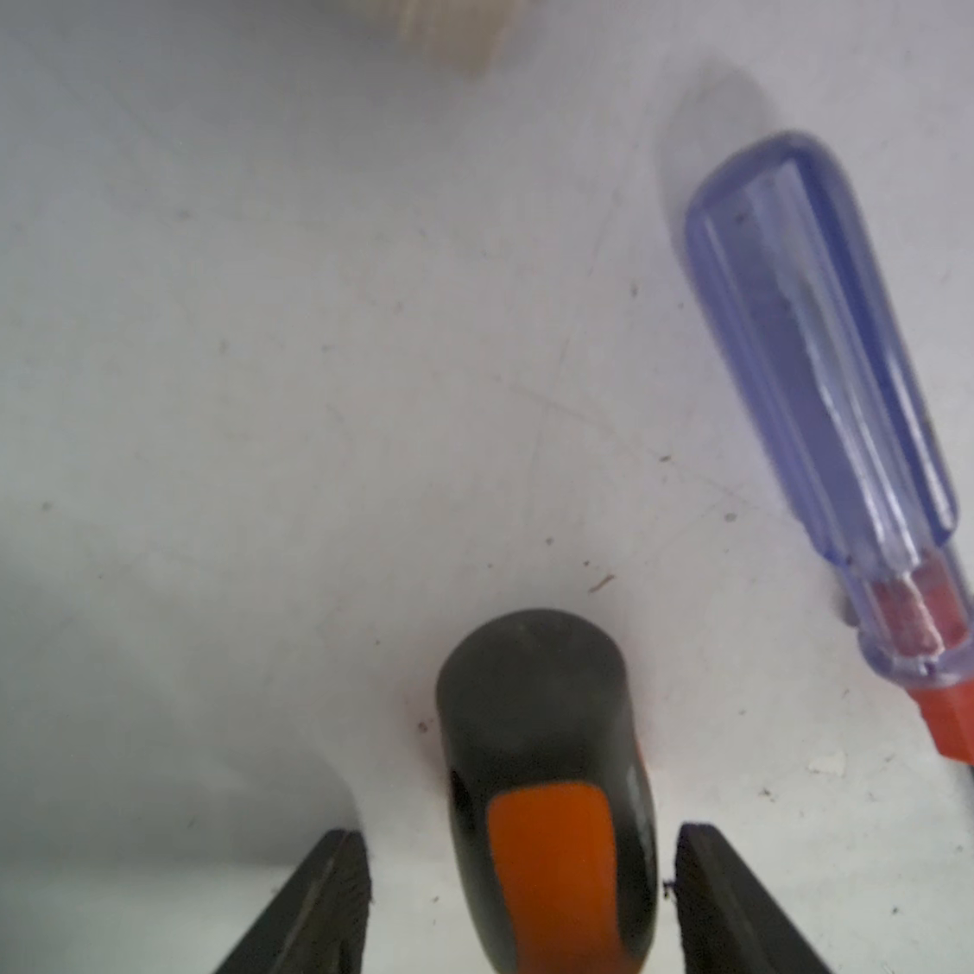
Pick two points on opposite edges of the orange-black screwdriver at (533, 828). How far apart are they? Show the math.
True size ≈ 2.7 cm
Opposite edges: (454, 838), (653, 815)
Size in the image = √((653 - 454)² + (838 - 815)²) = 200 px
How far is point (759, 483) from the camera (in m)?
0.094
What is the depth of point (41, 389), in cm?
7.0
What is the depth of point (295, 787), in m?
0.094
